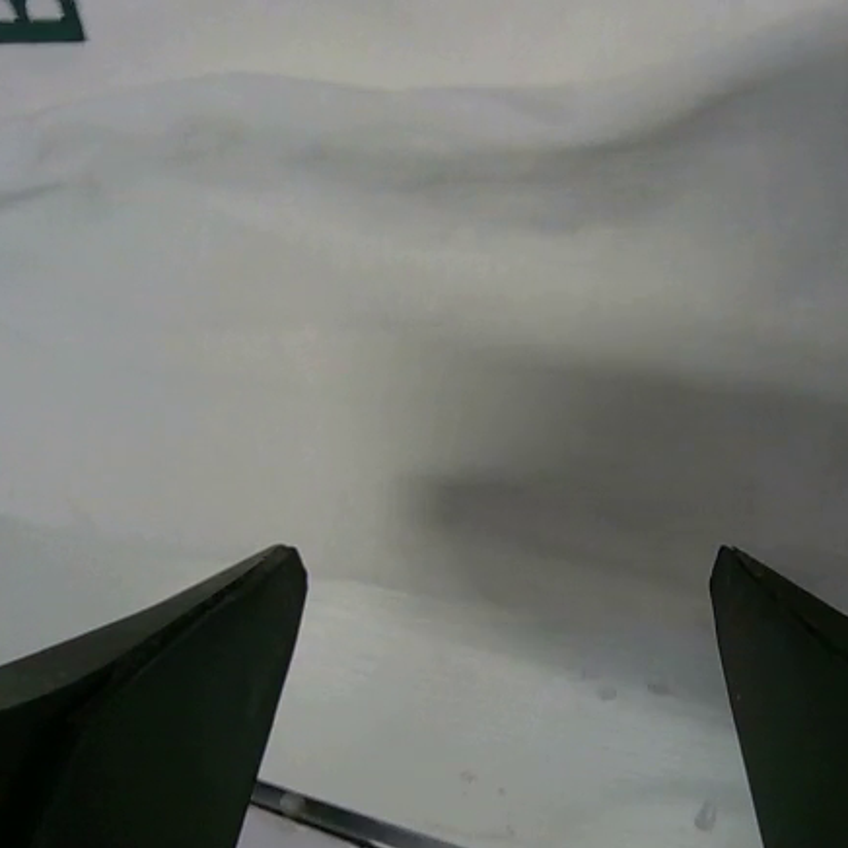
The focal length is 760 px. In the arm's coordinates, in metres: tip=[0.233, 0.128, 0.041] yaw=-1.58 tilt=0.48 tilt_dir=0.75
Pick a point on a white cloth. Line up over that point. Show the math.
White cloth: pixel (539, 255)
Going straight down, the gripper lands at: (559, 485)
Error right in the picture ≈ -0.004 m
Error up in the picture ≈ 0.052 m
Picture right, in the arm's axes = (cos(yaw), sin(yaw)) = (cos(-1.58), sin(-1.58)) = (-0.009, -1.000)
Picture up, in the arm's axes = (-sin(yaw), cos(yaw)) = (1.000, -0.009)
Move = error right · picture right + error up · picture up = -0.004 · (-0.009, -1.000) + 0.052 · (1.000, -0.009) = (0.052, 0.004) m
Target = tip + move = (0.233, 0.128) + (0.052, 0.004) = (0.285, 0.132) m
Distance to move = √(0.052² + 0.004²) = 0.052 m
Lined up already (within 0.02 m)? 0.052 ≥ 0.02, so no
